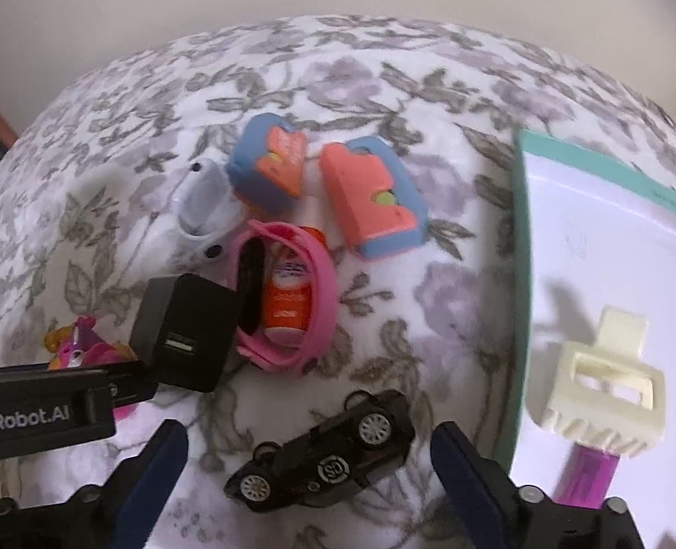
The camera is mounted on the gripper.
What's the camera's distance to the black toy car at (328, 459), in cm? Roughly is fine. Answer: approximately 10 centimetres
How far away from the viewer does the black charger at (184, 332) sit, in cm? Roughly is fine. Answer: approximately 12 centimetres
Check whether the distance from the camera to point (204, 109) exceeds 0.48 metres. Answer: no
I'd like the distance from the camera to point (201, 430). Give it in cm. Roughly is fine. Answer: approximately 13 centimetres
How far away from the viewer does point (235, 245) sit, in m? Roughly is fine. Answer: approximately 0.14 metres
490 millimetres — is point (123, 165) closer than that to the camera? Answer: yes
